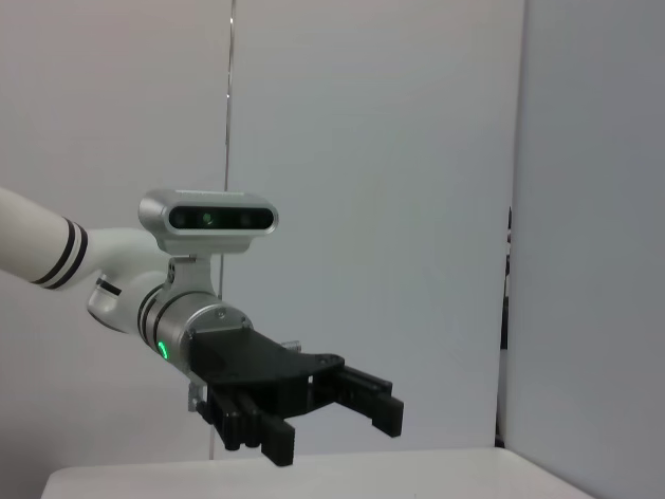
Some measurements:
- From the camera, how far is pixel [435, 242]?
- 87.3 cm
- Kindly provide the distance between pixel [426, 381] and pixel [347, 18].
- 49.3 cm
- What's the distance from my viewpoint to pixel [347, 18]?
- 81.4 cm
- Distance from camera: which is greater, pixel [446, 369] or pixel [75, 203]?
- pixel [446, 369]
